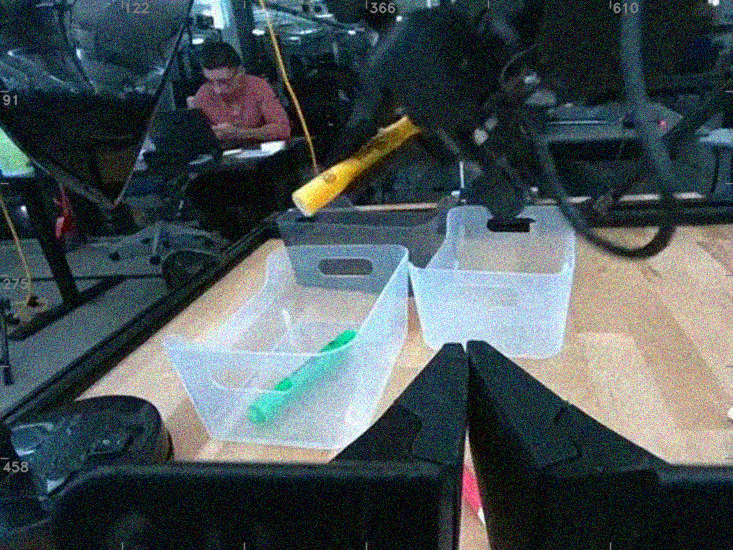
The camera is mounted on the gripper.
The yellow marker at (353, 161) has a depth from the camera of 33.8 centimeters.
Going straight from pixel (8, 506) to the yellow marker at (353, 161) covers 28.1 centimeters.
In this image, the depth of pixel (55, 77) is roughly 25.6 centimeters.
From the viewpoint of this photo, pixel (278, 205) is 221.3 centimeters away.
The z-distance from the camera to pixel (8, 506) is 28.9 centimeters.
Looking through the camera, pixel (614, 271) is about 54.0 centimeters away.
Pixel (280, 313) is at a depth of 52.6 centimeters.
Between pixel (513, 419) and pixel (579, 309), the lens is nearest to pixel (513, 419).
